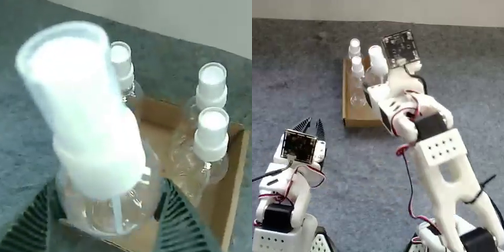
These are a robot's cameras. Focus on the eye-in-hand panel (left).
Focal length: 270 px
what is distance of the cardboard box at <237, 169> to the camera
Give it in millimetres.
~264 millimetres
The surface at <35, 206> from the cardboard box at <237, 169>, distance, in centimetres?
~21.8 centimetres
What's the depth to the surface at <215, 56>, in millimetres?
~395 millimetres
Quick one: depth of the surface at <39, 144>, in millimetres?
~317 millimetres
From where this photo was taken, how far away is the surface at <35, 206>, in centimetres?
~9.5 centimetres
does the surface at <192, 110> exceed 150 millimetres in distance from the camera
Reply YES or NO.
YES
